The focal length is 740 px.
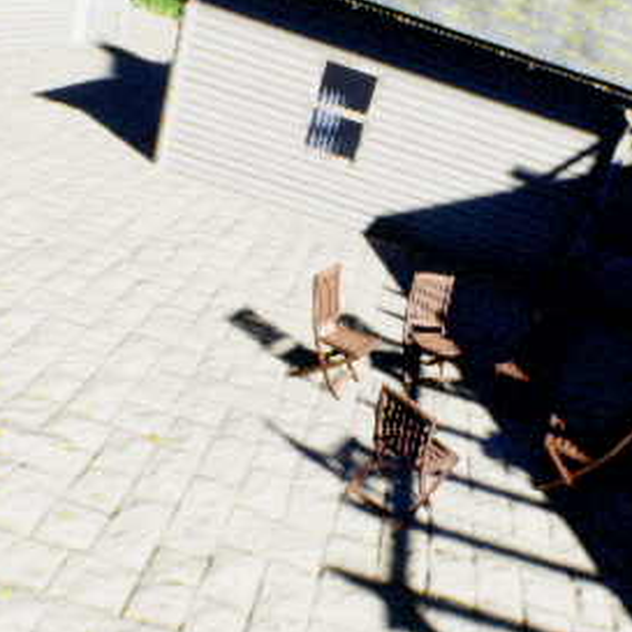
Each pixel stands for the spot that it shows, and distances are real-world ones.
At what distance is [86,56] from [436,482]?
52.3 feet

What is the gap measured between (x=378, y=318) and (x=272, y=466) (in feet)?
11.9

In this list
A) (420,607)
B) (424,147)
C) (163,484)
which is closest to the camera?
(420,607)

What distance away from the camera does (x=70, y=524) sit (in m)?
5.16

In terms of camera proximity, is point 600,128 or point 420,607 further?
point 600,128

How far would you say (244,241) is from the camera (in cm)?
1053

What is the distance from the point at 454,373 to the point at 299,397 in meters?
2.24

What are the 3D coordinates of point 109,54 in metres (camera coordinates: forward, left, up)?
(19.44, 5.18, 6.71)

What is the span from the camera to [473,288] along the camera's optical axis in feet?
37.5

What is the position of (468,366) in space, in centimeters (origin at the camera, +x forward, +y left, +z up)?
(890, -189, -62)

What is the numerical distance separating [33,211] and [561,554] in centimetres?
727

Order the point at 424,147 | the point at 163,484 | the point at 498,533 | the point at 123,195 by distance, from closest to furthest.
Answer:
the point at 163,484, the point at 498,533, the point at 123,195, the point at 424,147

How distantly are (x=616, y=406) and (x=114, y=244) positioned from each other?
655cm

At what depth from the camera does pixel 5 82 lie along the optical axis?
14368 millimetres

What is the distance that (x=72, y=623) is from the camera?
4485 millimetres

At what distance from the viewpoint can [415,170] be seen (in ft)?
38.4

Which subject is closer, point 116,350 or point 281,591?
point 281,591

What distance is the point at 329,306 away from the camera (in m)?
7.58

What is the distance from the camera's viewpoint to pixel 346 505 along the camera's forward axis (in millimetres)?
6027

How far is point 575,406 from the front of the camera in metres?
8.72

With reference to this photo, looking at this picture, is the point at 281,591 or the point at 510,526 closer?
the point at 281,591

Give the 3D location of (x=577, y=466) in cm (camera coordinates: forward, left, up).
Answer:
(720, -263, -150)

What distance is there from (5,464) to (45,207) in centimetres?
501
